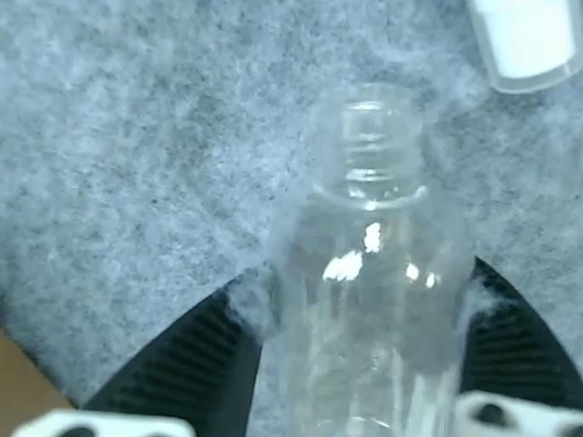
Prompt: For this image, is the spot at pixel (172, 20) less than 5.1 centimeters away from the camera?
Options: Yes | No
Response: No

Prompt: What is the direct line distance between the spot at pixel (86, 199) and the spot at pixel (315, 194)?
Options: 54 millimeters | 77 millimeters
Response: 54 millimeters

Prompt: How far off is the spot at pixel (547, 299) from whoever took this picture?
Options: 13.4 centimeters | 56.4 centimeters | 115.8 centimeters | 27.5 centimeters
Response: 13.4 centimeters

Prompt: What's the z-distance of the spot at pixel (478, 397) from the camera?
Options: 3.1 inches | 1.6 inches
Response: 3.1 inches

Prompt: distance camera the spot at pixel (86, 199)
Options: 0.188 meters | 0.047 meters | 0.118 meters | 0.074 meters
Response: 0.118 meters

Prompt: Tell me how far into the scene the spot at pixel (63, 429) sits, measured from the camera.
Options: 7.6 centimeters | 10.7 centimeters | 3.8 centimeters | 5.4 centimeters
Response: 7.6 centimeters

